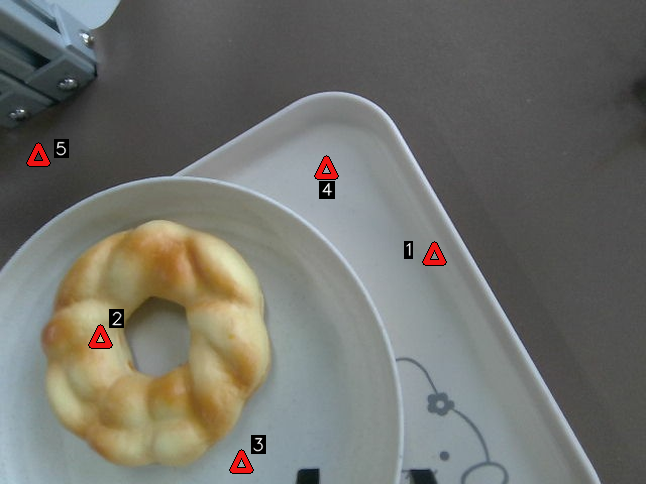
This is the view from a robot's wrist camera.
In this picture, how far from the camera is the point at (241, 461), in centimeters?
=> 19.6
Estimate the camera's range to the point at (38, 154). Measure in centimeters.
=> 25.6
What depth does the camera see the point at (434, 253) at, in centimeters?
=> 19.9
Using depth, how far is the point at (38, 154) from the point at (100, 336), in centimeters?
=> 12.6
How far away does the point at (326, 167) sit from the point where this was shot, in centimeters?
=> 21.4
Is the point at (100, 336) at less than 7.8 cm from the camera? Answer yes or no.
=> No.
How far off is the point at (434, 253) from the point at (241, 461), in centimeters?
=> 11.9
